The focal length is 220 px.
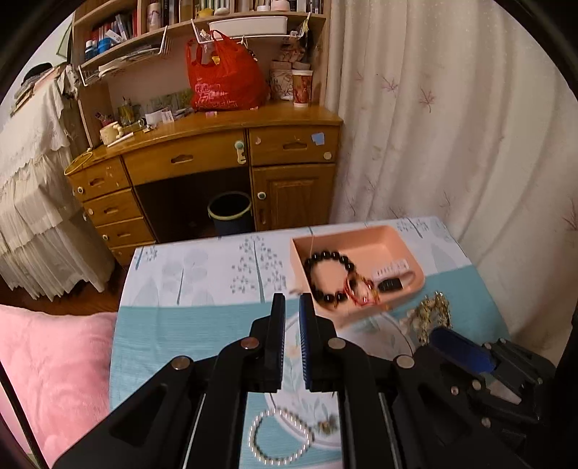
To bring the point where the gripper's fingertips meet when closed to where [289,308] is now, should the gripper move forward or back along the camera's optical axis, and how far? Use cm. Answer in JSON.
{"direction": "forward", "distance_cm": 15.9}

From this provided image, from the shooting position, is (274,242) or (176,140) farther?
(176,140)

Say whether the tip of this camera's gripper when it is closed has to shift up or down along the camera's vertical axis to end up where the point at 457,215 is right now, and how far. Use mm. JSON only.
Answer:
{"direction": "up", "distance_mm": 99}

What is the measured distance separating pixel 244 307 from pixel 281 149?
0.624 metres

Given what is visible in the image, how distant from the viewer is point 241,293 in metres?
0.309

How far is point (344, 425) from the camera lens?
0.046 meters

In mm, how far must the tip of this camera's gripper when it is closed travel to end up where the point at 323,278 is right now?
202

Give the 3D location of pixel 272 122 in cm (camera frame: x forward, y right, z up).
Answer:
(66.6, -5.0, 41.2)

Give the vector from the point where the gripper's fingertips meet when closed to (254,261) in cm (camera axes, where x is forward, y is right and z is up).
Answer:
(21.8, -5.3, 0.9)

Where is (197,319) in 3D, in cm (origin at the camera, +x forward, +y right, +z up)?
(27.7, -12.4, -10.3)

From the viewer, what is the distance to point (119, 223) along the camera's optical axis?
81.1cm

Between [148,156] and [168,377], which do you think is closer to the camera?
[168,377]

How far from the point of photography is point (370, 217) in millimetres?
655

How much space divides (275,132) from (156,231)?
0.715m

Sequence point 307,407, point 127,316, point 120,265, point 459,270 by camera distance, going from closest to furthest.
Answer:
point 307,407, point 127,316, point 459,270, point 120,265

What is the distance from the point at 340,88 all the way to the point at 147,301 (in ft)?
2.861

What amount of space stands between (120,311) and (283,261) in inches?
11.15

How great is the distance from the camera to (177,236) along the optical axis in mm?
1172

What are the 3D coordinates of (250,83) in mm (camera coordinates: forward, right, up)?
(689, -144, 630)

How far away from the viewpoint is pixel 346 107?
67.1 centimetres

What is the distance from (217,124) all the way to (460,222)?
770 millimetres

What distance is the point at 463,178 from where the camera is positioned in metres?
0.342

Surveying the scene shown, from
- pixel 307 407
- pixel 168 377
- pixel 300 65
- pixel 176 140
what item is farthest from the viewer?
pixel 300 65

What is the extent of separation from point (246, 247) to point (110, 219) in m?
0.865

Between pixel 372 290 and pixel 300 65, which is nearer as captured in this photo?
pixel 372 290

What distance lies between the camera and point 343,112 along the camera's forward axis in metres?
0.695

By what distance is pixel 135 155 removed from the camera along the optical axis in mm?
629
